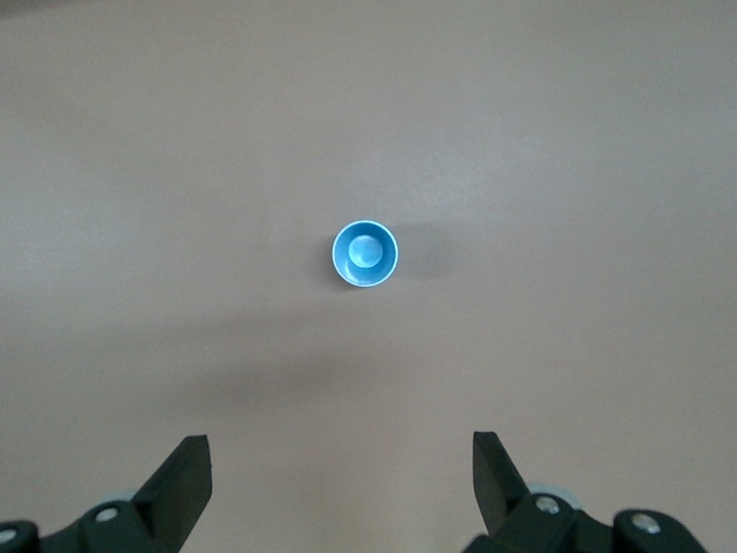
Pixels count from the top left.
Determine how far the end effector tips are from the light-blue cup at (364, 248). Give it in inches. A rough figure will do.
18
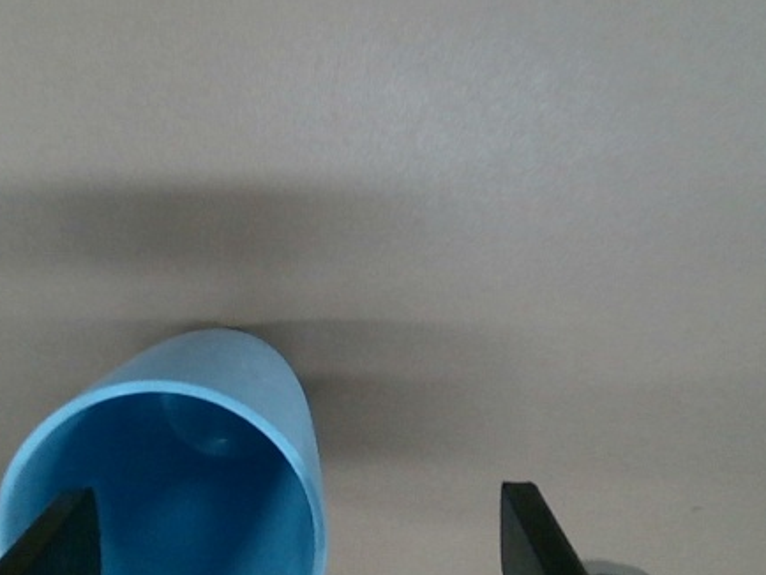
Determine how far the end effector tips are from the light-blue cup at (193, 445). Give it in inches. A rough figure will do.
4
